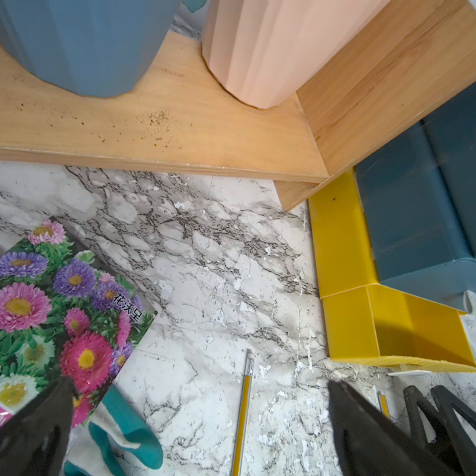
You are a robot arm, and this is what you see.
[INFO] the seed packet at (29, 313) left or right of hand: left
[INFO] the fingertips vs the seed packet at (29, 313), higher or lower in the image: lower
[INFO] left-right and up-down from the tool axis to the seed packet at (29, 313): left: 0.112 meters and down: 0.031 meters
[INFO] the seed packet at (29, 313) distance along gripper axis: 0.076 meters
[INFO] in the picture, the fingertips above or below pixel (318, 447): above
